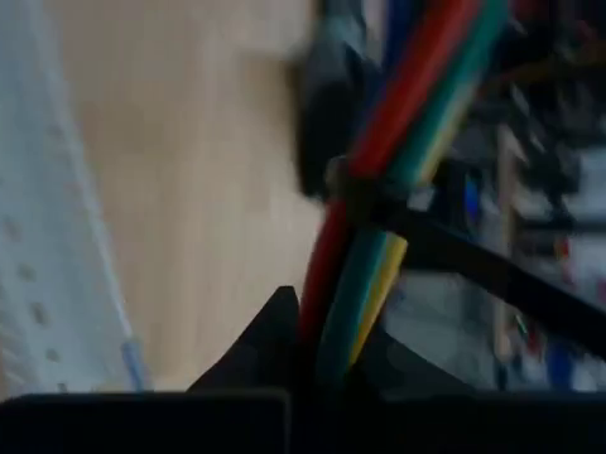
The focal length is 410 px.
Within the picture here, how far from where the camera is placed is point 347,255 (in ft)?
0.216

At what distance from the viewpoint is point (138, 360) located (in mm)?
262

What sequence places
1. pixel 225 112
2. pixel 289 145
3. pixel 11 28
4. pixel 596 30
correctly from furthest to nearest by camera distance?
1. pixel 596 30
2. pixel 289 145
3. pixel 225 112
4. pixel 11 28

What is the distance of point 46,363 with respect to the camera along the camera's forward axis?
0.214 m

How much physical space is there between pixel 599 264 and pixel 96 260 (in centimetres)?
304.9

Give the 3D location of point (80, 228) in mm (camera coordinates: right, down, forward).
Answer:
(-129, 1, 227)

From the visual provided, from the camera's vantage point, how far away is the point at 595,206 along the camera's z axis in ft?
8.382

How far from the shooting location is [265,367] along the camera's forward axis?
62 mm

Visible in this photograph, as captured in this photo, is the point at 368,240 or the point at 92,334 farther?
the point at 92,334

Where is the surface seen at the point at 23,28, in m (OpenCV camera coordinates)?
(-0.144, -0.103, 0.198)

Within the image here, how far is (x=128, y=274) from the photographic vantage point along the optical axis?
0.836 ft

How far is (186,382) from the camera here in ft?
0.975

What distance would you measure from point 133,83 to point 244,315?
0.201 metres

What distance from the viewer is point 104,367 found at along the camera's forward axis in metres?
0.243

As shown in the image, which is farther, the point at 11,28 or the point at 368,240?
the point at 11,28

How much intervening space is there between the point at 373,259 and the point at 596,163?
118.79 inches

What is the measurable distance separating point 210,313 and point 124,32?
0.205m

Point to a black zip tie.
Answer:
[357,189]
